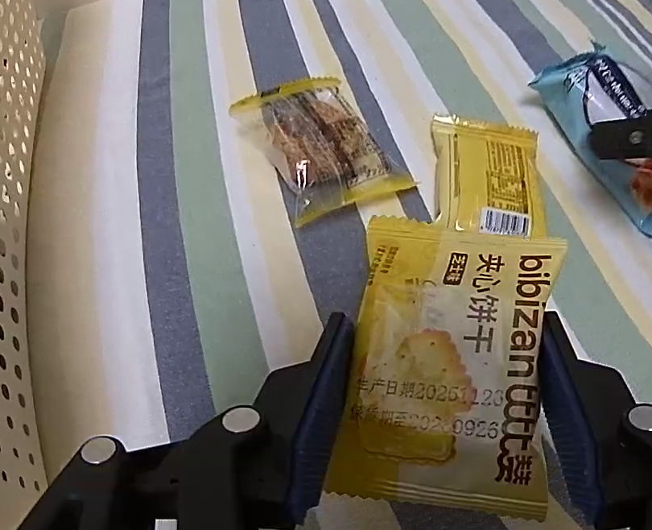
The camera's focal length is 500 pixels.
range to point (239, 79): 22.7 cm
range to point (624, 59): 26.3 cm
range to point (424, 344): 10.8 cm
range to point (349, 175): 20.0 cm
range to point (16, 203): 18.3 cm
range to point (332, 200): 19.3 cm
